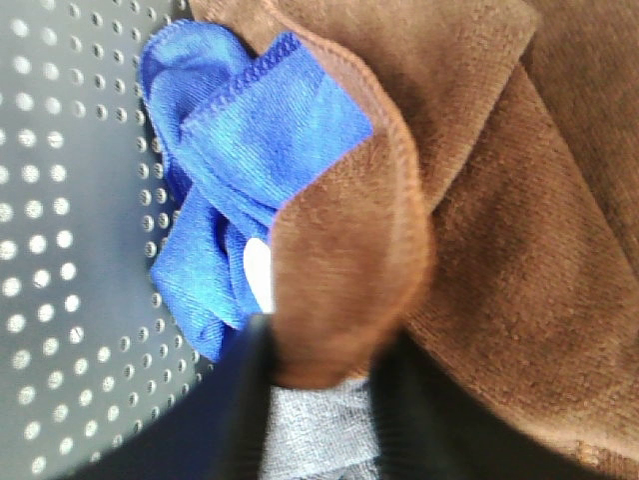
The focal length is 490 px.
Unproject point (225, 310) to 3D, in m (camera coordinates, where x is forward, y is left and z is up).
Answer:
(0.191, 0.036, -0.036)

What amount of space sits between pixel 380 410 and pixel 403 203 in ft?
0.14

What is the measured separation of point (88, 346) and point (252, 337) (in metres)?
0.09

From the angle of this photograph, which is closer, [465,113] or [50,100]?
[465,113]

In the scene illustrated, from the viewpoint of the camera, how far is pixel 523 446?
6.6cm

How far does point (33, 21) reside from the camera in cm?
14.3

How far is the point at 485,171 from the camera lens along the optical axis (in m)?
0.13

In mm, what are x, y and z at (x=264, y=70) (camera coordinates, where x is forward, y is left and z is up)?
(168, 18, 50)

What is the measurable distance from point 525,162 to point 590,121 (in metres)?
0.03

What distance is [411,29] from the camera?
131 mm

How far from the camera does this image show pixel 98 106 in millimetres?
168

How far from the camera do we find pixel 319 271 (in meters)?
0.10

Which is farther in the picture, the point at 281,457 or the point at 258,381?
the point at 281,457

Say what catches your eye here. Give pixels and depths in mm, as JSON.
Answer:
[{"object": "bunched blue cloth", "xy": [251, 150], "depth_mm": 165}, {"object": "towel", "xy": [519, 251], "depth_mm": 122}]

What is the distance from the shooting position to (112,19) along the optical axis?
17.4cm

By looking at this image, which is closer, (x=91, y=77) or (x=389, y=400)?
(x=389, y=400)

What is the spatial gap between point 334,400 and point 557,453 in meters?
0.11

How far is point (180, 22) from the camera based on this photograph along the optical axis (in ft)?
0.62
